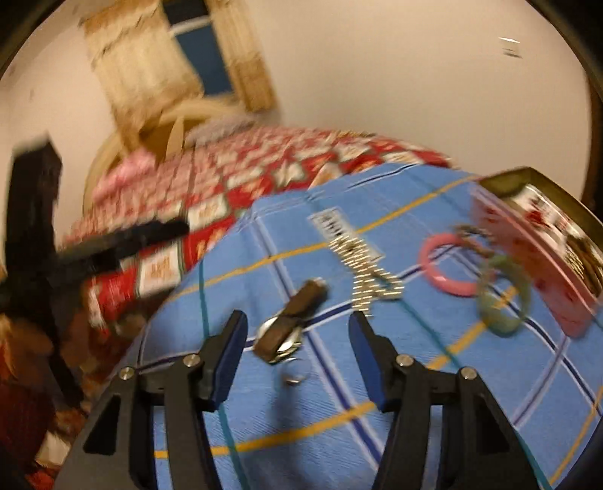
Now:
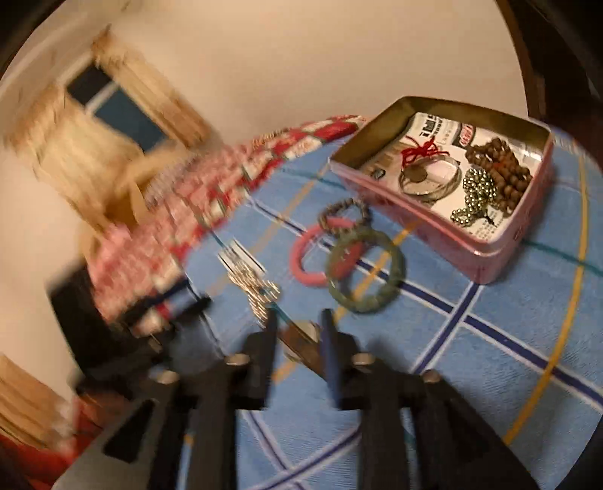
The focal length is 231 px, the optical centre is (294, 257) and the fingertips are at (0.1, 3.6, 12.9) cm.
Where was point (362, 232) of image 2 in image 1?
[507, 262]
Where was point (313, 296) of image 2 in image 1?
[449, 303]
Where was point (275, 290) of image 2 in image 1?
[399, 282]
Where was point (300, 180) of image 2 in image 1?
[417, 186]
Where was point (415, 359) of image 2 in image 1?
[534, 383]
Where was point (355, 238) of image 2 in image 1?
[499, 263]
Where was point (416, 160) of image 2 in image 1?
[533, 222]
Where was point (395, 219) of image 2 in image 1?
[522, 263]
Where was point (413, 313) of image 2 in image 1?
[535, 345]
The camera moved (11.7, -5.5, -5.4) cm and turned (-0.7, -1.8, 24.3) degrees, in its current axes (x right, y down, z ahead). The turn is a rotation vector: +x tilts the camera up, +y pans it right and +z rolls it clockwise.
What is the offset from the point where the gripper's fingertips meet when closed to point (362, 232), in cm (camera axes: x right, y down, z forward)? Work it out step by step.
Match in image 1: (507, 262)
Lens distortion: too large to triangulate
Depth by eye: about 18.2 cm
Right of the camera: about 5.6 cm
Down from the camera: about -2.0 cm
From the fingertips = (right, down, depth) - fingertips = (5.6, -2.0, 18.2) - (0.1, 3.6, 12.9) = (5.5, -5.6, 5.3) cm
Between the fingers? no
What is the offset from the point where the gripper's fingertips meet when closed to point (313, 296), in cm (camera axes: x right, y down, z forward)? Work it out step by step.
Match in image 1: (449, 303)
Lens distortion: too large to triangulate
Depth by eye: about 20.3 cm
Right of the camera = (x - centre x) * depth / focal length = (313 - 294) * 20.3 / 231 = 1.7 cm
Down from the camera = (y - centre y) * depth / focal length = (296 - 257) * 20.3 / 231 = 3.4 cm
From the fingertips = (right, down, depth) - fingertips = (1.7, 3.4, 20.3) - (0.1, 3.6, 12.9) = (1.6, -0.2, 7.4) cm
Between the fingers? no
